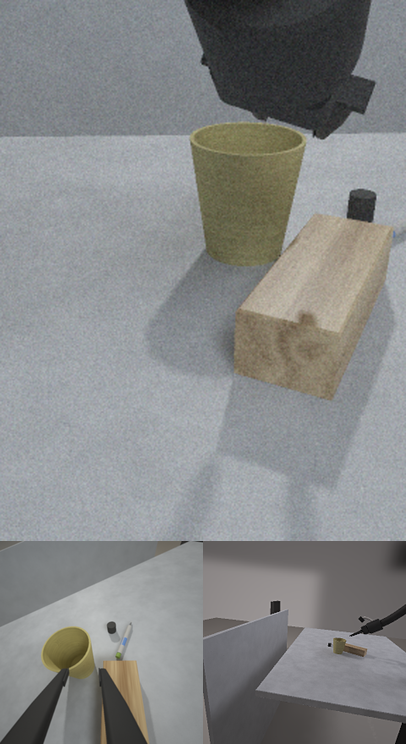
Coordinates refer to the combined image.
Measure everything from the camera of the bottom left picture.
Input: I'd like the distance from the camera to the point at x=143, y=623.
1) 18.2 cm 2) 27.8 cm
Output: 2) 27.8 cm
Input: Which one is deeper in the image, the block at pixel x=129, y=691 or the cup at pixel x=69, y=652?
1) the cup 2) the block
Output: 1) the cup
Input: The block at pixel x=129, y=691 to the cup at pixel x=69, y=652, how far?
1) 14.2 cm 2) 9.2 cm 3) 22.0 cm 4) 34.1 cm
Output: 1) 14.2 cm
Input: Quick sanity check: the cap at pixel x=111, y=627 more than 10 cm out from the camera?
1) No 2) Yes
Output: 2) Yes
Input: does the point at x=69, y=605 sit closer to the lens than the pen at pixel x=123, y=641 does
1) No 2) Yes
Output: 1) No
